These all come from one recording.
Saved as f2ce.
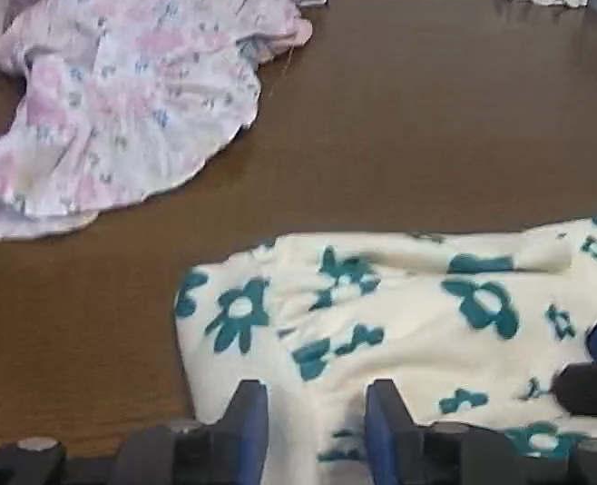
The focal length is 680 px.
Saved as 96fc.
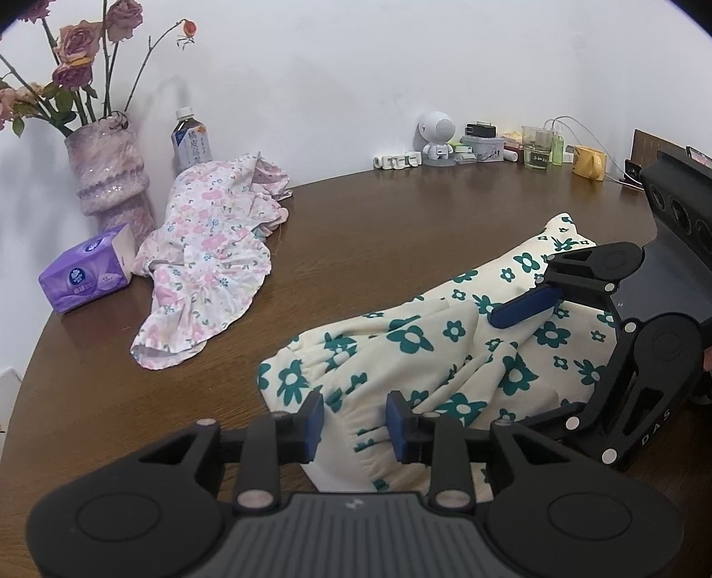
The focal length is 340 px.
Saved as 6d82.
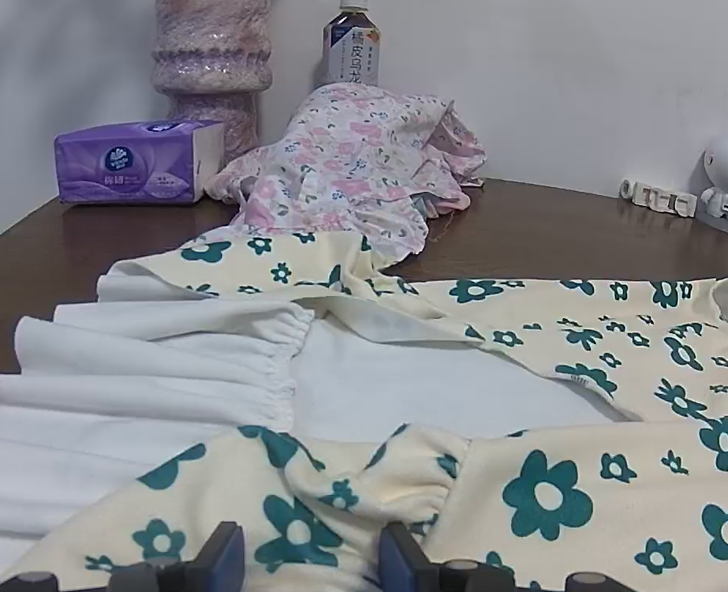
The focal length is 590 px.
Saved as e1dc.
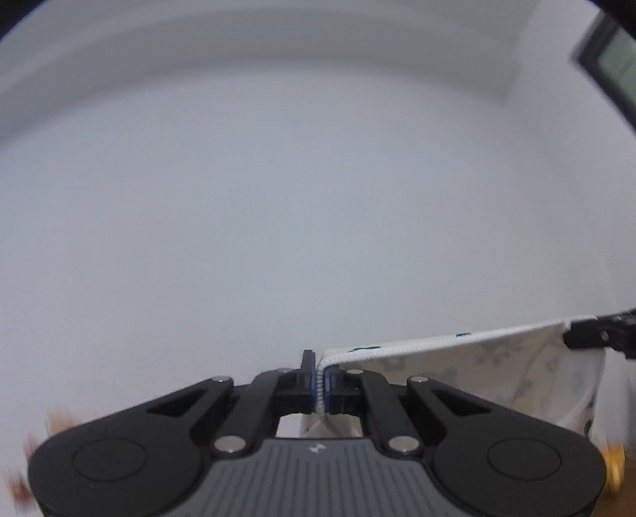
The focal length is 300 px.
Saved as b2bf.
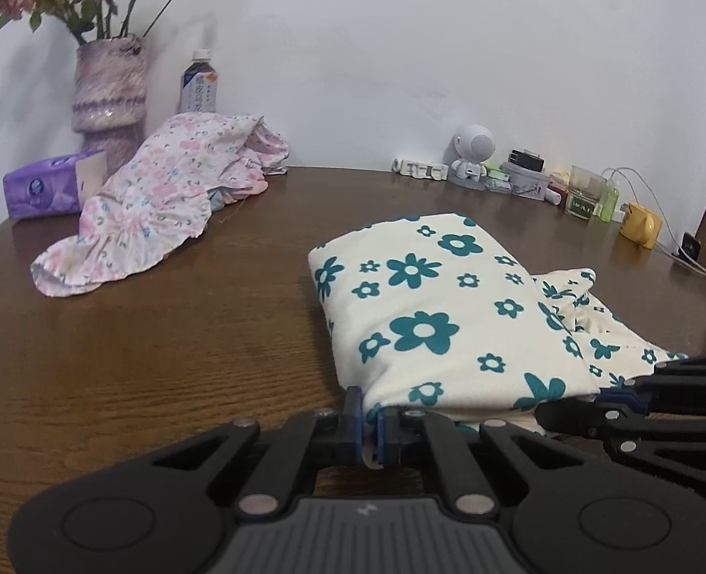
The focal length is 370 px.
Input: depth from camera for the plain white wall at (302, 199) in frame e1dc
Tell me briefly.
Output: 0.742 m, roughly.
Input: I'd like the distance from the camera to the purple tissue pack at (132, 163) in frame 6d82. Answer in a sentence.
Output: It's about 0.476 m away.
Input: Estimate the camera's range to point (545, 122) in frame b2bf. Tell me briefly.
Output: Somewhere near 0.736 m.
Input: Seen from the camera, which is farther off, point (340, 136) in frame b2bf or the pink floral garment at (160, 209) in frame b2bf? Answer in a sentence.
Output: That's point (340, 136) in frame b2bf.
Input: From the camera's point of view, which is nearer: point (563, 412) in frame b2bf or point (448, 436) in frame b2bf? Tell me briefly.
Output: Going with point (448, 436) in frame b2bf.
